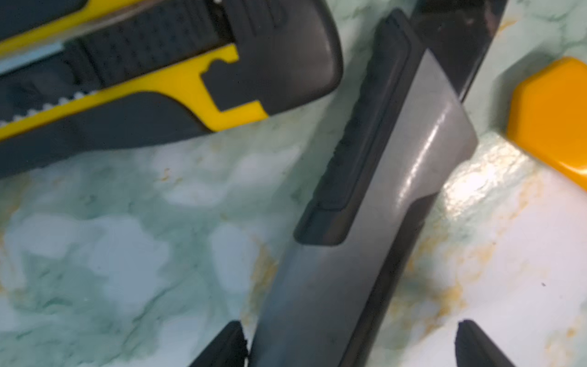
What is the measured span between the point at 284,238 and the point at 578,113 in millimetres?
86

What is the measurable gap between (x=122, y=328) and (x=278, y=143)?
82mm

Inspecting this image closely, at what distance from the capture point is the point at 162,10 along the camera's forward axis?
0.225 feet

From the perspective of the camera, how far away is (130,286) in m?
0.112

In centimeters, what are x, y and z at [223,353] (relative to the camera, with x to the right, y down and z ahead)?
(-1.7, 4.1, 8.8)

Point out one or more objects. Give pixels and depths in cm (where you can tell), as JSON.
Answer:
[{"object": "yellow-grey cutter", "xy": [137, 46], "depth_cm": 7.3}, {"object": "grey art knife", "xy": [367, 199]}, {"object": "counter", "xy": [79, 285], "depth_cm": 11.5}]

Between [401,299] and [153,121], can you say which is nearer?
[153,121]

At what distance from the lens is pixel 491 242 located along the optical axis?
0.090m

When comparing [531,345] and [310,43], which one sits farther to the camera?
[531,345]

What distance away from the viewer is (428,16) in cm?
6.6

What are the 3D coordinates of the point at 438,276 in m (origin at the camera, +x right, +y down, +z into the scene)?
(0.047, 0.028, 0.096)

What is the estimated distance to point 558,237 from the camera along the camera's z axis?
0.282 ft

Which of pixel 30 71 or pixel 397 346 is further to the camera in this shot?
pixel 397 346

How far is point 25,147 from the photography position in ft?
0.288

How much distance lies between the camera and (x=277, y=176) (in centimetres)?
9.2

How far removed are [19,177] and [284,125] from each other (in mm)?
79

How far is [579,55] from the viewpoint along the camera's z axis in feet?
0.227

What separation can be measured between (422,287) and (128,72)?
0.100m
